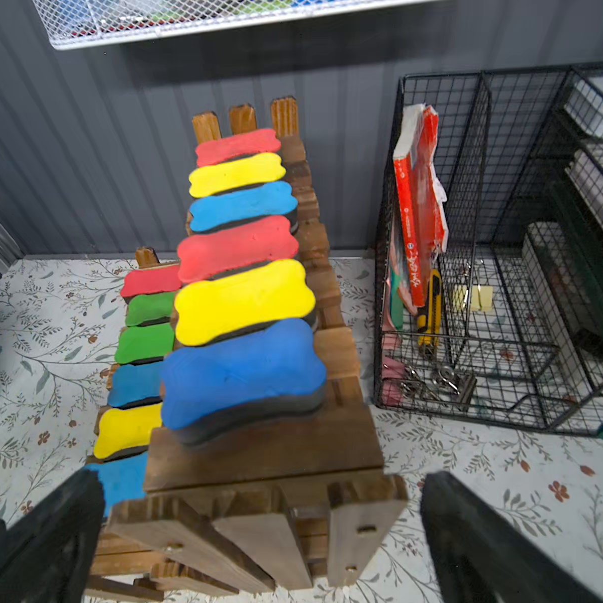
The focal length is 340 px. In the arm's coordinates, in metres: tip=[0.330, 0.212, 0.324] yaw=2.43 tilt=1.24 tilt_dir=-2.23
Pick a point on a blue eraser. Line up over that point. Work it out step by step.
Blue eraser: pixel (134, 390)
Going straight down, the gripper lands at: (275, 507)
Offset right in the picture ≈ -0.139 m
Offset up in the picture ≈ 0.119 m
Picture right, in the arm's axes = (cos(yaw), sin(yaw)) = (cos(2.43), sin(2.43)) = (-0.757, 0.653)
Picture up, in the arm's axes = (-sin(yaw), cos(yaw)) = (-0.653, -0.757)
Move = offset right · picture right + offset up · picture up = -0.139 · (-0.757, 0.653) + 0.119 · (-0.653, -0.757) = (0.028, -0.181) m
Goal = tip + move = (0.330, 0.212) + (0.028, -0.181) = (0.358, 0.031) m
Distance to move = √(0.028² + (-0.181)²) = 0.183 m
Lined up already (within 0.02 m)? 0.183 ≥ 0.02, so no
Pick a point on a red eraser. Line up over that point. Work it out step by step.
Red eraser: pixel (261, 141)
Going straight down, the gripper lands at: (275, 507)
Offset right in the picture ≈ -0.006 m
Offset up in the picture ≈ 0.249 m
Picture right, in the arm's axes = (cos(yaw), sin(yaw)) = (cos(2.43), sin(2.43)) = (-0.757, 0.653)
Picture up, in the arm's axes = (-sin(yaw), cos(yaw)) = (-0.653, -0.757)
Move = offset right · picture right + offset up · picture up = -0.006 · (-0.757, 0.653) + 0.249 · (-0.653, -0.757) = (-0.158, -0.192) m
Goal = tip + move = (0.330, 0.212) + (-0.158, -0.192) = (0.172, 0.020) m
Distance to move = √((-0.158)² + (-0.192)²) = 0.249 m
Lined up already (within 0.02 m)? 0.249 ≥ 0.02, so no
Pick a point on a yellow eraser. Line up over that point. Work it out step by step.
Yellow eraser: pixel (217, 179)
Going straight down, the gripper lands at: (275, 507)
Offset right in the picture ≈ -0.041 m
Offset up in the picture ≈ 0.207 m
Picture right, in the arm's axes = (cos(yaw), sin(yaw)) = (cos(2.43), sin(2.43)) = (-0.757, 0.653)
Picture up, in the arm's axes = (-sin(yaw), cos(yaw)) = (-0.653, -0.757)
Move = offset right · picture right + offset up · picture up = -0.041 · (-0.757, 0.653) + 0.207 · (-0.653, -0.757) = (-0.104, -0.183) m
Goal = tip + move = (0.330, 0.212) + (-0.104, -0.183) = (0.226, 0.029) m
Distance to move = √((-0.104)² + (-0.183)²) = 0.210 m
Lined up already (within 0.02 m)? 0.210 ≥ 0.02, so no
